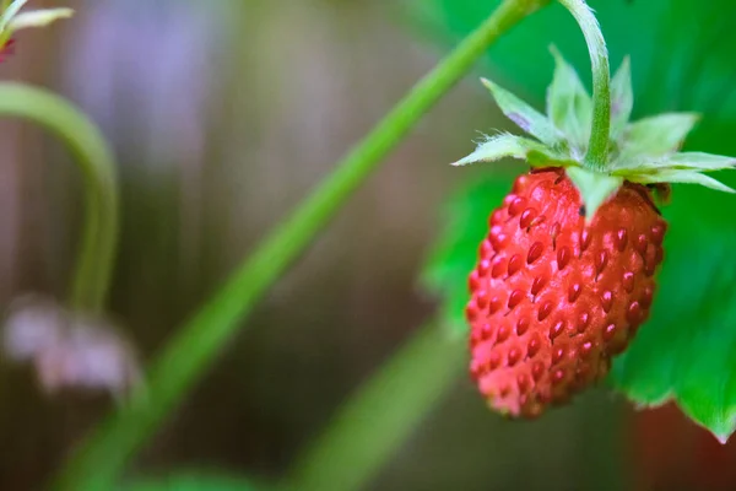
The distance between the lens and the red strawberry at column 559, row 291 is 7.6 centimeters.
Measured from the camera, pixel column 98, row 361 sits behind pixel column 649, row 395 by 2.3 centimeters.
The green sepal at column 513, row 151 lies at roughly 7.3 centimeters from the camera.
The camera's distance to pixel column 688, row 312 comes out to 9.2 centimeters.
Measured from the camera, pixel column 690, row 307 is 9.3 centimeters away.
